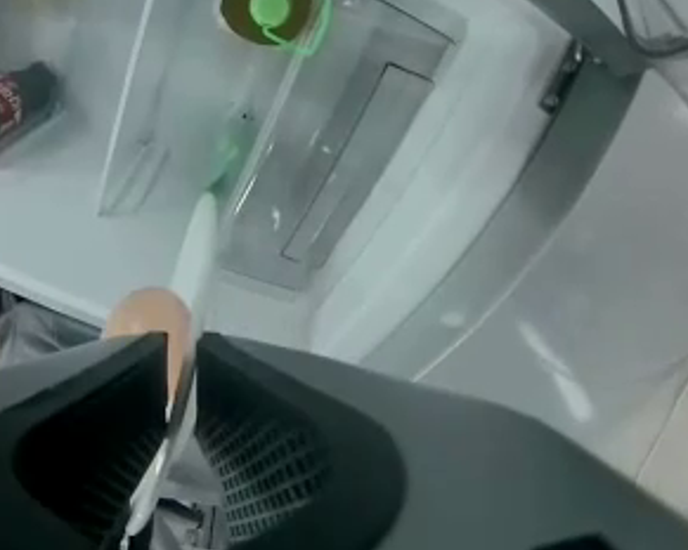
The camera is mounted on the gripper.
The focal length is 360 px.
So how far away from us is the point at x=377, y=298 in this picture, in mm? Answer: 375 mm.
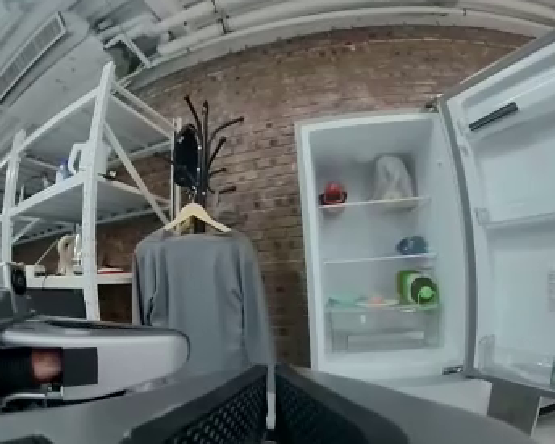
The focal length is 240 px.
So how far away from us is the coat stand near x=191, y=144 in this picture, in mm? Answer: 1006 mm.
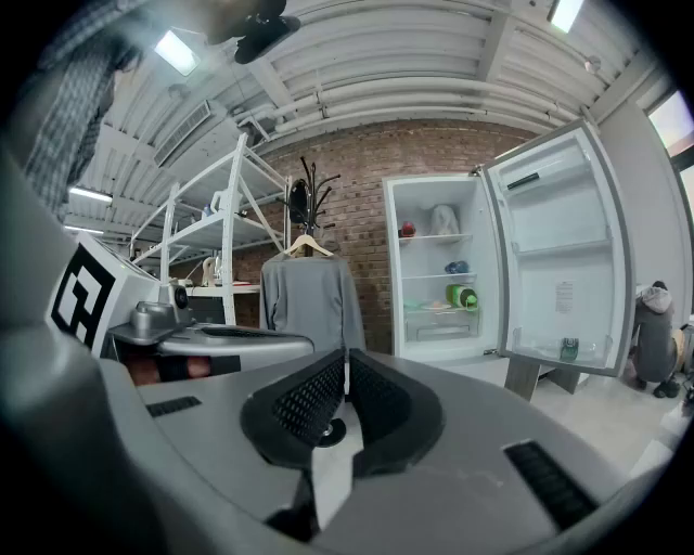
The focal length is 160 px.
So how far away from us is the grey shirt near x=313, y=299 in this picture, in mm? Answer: 771 mm.
